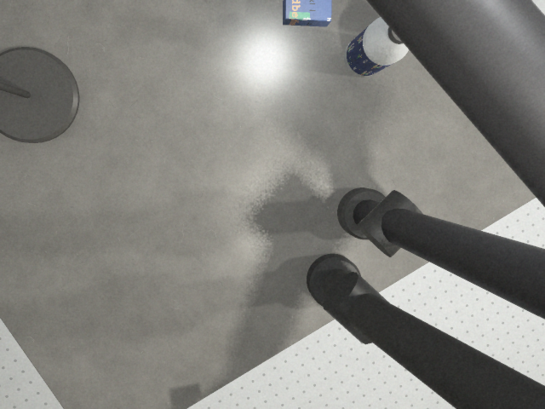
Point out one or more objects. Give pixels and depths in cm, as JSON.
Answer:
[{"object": "bottle", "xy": [374, 49], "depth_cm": 61.7}]

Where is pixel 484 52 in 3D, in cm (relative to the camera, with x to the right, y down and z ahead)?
(8.3, -6.0, 18.4)

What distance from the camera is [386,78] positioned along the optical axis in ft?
2.439

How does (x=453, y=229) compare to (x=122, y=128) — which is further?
(x=122, y=128)

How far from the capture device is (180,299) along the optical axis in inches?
29.13

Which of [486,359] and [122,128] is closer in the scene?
[486,359]

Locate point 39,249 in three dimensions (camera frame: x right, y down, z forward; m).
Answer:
(-0.352, 0.068, 0.708)

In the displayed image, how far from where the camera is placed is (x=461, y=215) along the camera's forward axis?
78.0 centimetres

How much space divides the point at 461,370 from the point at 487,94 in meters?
0.243

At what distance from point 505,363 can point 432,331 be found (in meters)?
1.343

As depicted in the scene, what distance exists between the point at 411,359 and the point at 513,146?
277mm

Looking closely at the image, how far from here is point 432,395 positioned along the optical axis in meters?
1.522

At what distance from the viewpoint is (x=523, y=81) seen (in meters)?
0.182

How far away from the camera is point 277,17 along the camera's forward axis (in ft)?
2.346

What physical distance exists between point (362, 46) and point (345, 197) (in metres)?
0.227

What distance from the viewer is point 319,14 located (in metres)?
0.691

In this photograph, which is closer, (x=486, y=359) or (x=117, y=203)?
(x=486, y=359)

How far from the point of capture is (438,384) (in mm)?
376
